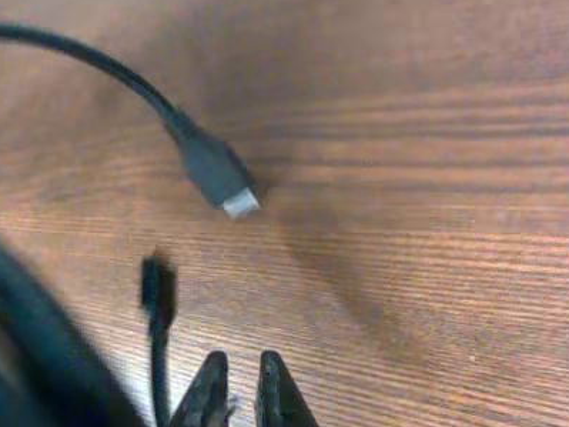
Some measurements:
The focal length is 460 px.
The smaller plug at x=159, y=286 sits 0.218 metres from the camera.
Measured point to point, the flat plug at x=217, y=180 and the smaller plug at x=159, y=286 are 0.061 metres apart.
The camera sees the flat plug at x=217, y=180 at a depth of 0.200 metres.
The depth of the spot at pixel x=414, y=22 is 0.190 metres.
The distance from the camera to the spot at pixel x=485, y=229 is 0.160 metres.
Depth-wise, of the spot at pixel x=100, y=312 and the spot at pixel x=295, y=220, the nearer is the spot at pixel x=295, y=220.
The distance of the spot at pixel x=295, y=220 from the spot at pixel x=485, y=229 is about 0.070 metres.
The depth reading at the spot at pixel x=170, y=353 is 0.206 metres.
